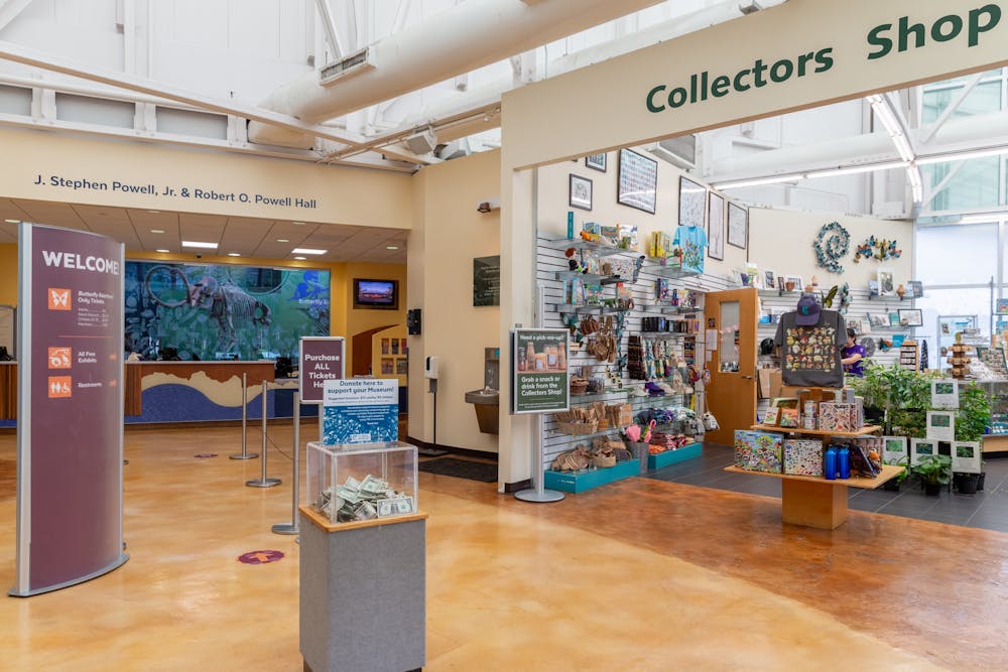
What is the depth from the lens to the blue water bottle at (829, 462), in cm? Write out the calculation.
Edges: (830, 445), (830, 479)
Actual size across the view ~ 26.3 cm
Apparent size = 479 - 445 = 34 px
Focal length ~ 690 px
Depth = focal length * actual size / apparent size = 690 * 26.3 / 34 = 533.7 cm
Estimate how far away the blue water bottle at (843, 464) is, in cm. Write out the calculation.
Edges: (843, 445), (844, 479)
Actual size across the view ~ 25.5 cm
Apparent size = sqrt((844 - 843)**2 + (479 - 445)**2) = 34 px
Depth = focal length * actual size / apparent size = 690 * 25.5 / 34 = 517.5 cm
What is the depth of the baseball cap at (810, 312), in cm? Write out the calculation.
Edges: (808, 293), (808, 326)
Actual size across the view ~ 28.1 cm
Apparent size = 326 - 293 = 33 px
Depth = focal length * actual size / apparent size = 690 * 28.1 / 33 = 587.5 cm
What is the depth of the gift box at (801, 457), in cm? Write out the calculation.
Edges: (783, 457), (823, 457)
Actual size across the view ~ 30.4 cm
Apparent size = 823 - 783 = 40 px
Depth = focal length * actual size / apparent size = 690 * 30.4 / 40 = 524.4 cm
